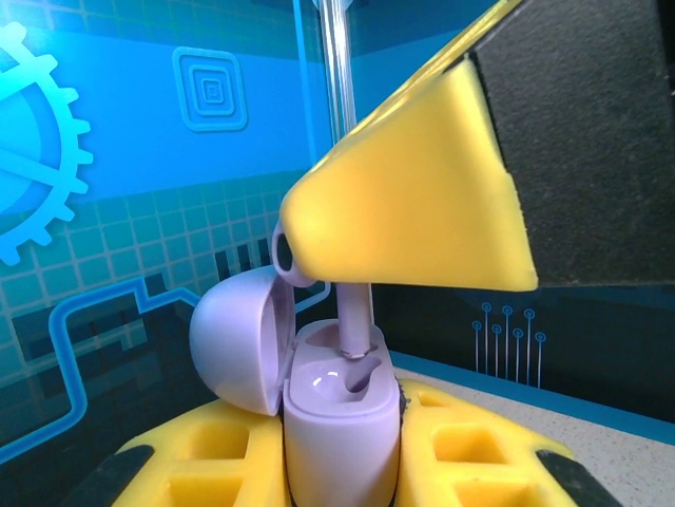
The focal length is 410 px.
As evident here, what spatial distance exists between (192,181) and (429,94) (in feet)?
1.938

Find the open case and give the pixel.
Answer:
(338,415)

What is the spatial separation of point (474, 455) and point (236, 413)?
0.151 feet

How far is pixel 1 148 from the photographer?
426mm

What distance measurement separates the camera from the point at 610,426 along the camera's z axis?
0.598m

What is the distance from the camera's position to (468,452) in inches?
3.02

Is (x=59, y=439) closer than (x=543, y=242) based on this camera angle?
No

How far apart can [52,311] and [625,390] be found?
801 mm

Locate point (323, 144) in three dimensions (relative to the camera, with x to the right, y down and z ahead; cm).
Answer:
(-2.8, -21.1, 79.8)

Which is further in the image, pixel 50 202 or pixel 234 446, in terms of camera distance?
pixel 50 202

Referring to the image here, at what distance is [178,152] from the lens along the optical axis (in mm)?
576

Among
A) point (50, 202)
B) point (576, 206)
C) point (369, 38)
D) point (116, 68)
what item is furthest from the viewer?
point (369, 38)

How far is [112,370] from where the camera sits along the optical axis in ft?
1.722

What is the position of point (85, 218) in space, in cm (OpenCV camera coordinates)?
(-30.3, -4.2, 49.1)

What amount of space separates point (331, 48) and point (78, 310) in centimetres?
60.8

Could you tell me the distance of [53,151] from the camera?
0.461 metres

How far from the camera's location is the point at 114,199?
1.688ft

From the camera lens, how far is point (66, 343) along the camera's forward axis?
1.586ft
